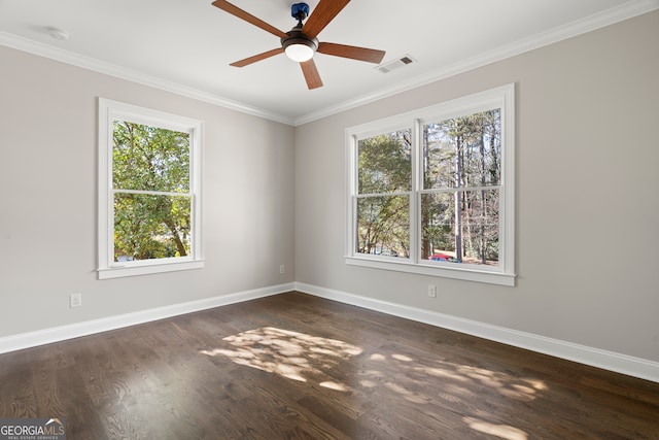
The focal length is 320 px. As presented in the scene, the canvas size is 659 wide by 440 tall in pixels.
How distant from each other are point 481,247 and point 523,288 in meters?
0.55

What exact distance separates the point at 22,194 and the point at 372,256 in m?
3.76

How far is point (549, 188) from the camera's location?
2881 millimetres

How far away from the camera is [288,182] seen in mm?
5277

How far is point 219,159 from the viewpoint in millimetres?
4414

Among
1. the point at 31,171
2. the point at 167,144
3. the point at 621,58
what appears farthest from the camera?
the point at 167,144

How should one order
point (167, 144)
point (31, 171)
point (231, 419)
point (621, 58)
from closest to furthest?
1. point (231, 419)
2. point (621, 58)
3. point (31, 171)
4. point (167, 144)

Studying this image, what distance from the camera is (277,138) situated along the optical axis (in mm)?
5125

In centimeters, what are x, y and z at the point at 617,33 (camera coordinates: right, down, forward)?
(229, -149, 256)

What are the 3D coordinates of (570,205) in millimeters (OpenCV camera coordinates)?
(2081, -124, 2768)

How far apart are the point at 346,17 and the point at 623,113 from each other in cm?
233

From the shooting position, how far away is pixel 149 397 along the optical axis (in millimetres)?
2145

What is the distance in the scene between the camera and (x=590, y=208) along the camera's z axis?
8.77 ft

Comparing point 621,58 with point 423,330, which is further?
point 423,330

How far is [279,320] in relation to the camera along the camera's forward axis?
3.76 m

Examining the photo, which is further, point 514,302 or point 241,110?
point 241,110

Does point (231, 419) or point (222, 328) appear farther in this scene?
point (222, 328)

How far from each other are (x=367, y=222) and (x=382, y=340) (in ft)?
5.68

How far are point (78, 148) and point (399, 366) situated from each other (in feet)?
12.2

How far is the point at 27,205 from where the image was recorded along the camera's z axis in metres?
2.98

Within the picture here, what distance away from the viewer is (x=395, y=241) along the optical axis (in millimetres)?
4113

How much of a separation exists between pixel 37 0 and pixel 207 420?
3.23m

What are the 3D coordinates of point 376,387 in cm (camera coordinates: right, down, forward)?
(33, 119, 228)
